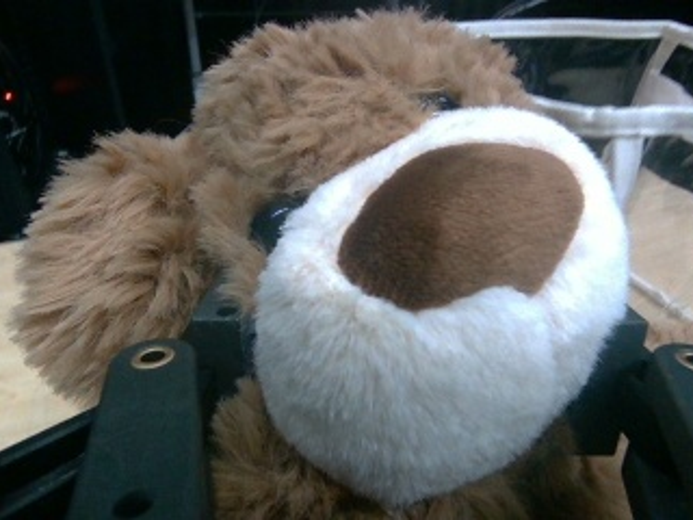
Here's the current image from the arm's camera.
Query: how far away is the white muzzle near (447,326) from the camera in this shot
(Unit: cm) Just the number.
Result: 6.3
Query: how far away is the spot at (325,302) from the camera in this shot
(Unit: cm) Just the number.
Result: 6.6
Query: how far away is the spot at (31,200) from the camera in this shot
(Unit: cm) Just the number.
Result: 137.9
